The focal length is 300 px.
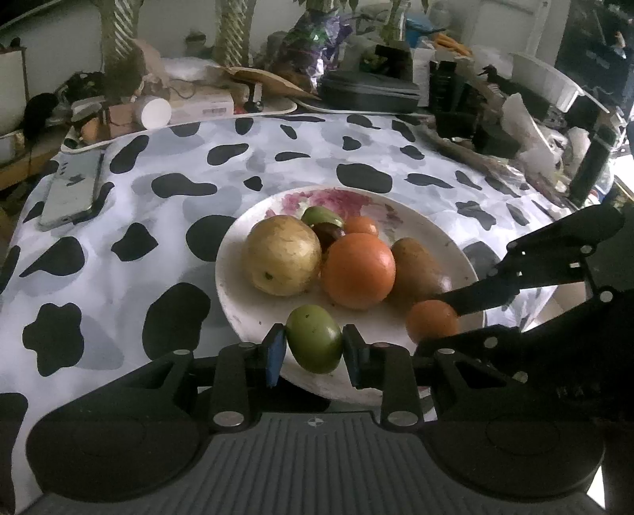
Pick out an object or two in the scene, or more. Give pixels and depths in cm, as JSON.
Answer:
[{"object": "white flowered plate", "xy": [417, 222], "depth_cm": 26.7}, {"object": "black case", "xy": [367, 89], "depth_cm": 48.6}, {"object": "brown kiwi-like fruit", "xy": [419, 269], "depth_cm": 20.1}, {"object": "white cup", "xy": [153, 113], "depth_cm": 35.8}, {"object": "small green fruit", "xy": [320, 216], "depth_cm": 24.4}, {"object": "small orange fruit", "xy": [431, 320], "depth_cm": 15.5}]

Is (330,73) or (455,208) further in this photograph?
(330,73)

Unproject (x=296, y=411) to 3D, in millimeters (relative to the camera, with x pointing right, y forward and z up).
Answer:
(-10, 155, -85)

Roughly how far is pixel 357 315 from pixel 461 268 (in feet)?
0.339

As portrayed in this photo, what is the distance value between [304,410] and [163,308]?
116 mm

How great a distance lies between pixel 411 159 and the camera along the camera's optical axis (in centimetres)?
41.7

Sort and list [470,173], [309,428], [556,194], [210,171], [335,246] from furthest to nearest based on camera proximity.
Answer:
[556,194], [470,173], [210,171], [335,246], [309,428]

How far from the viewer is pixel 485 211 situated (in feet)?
1.161

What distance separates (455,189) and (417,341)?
30.2 cm

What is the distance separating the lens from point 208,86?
0.449 metres

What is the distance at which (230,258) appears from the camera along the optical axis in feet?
0.648

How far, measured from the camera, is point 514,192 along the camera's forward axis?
43.2cm

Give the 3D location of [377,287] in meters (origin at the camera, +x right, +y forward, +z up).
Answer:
(0.041, 0.187, -0.016)

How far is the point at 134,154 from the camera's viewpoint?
30.8 cm

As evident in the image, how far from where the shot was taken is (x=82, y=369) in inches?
5.61

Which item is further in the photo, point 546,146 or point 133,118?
point 546,146

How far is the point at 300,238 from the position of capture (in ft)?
0.606

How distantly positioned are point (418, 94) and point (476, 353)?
23.85 inches
